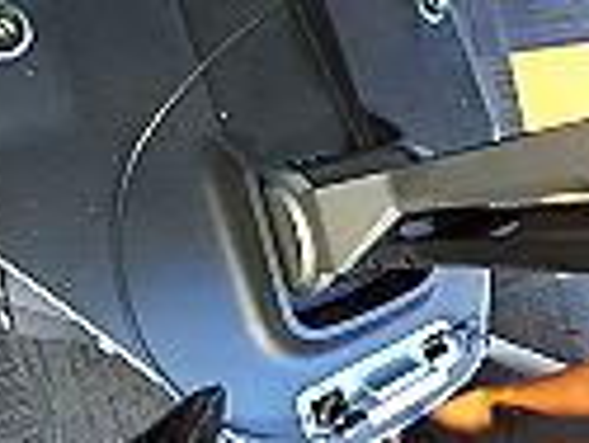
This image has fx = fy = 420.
Q1. distance camera pixel <327, 134>
I need it in mm.
A1. 528 mm.

Q2. What's the straight distance from pixel <431, 200> over to pixel <124, 313>? I need it in mm.
A2. 273 mm.

Q3. What's the extra depth of pixel <322, 355> beyond pixel <431, 200>? I need it in mm.
A3. 166 mm.

Q4. For my depth test, please say which of pixel <124, 313> and pixel <473, 91> is the farther object.
A4. Pixel <473, 91>.

Q5. Give me the range from the camera to pixel <209, 374>. I need it in mm.
A5. 390 mm.

Q6. Along the viewing direction, how far away is pixel <77, 82>? I need it in mm.
A6. 383 mm.

Q7. How far would I have to move to get from pixel <209, 374> to pixel <322, 355> in a straight line? I need it in mm.
A7. 117 mm.

Q8. Checking: how far is pixel <327, 134> from pixel <473, 91>? I need it in mm.
A8. 258 mm.

